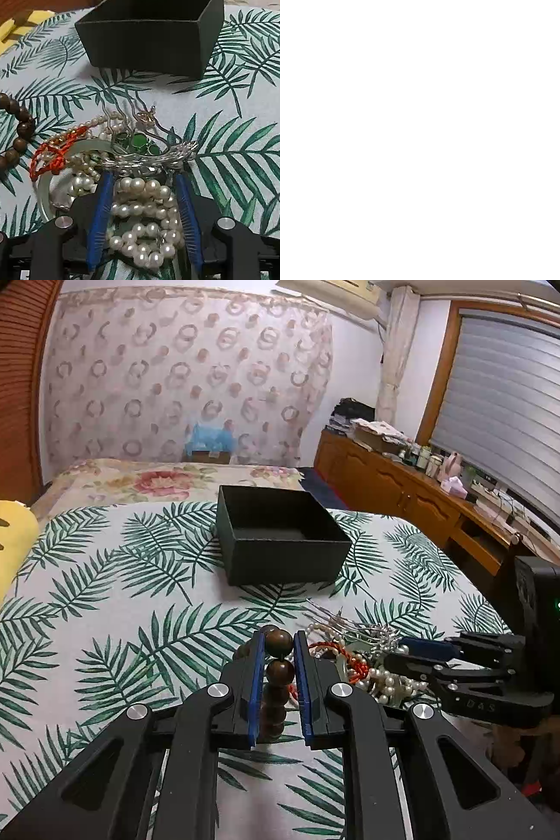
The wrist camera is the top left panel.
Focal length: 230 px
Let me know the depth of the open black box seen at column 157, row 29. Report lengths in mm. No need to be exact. 174 millimeters
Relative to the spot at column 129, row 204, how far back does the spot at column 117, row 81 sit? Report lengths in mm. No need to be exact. 93 millimeters
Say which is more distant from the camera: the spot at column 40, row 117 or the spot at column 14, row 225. the spot at column 40, row 117
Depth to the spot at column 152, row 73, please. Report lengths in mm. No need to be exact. 219 millimeters
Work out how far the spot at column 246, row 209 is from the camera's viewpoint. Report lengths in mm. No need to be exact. 122 millimeters
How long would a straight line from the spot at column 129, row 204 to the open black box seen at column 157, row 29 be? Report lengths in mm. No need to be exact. 135 millimeters
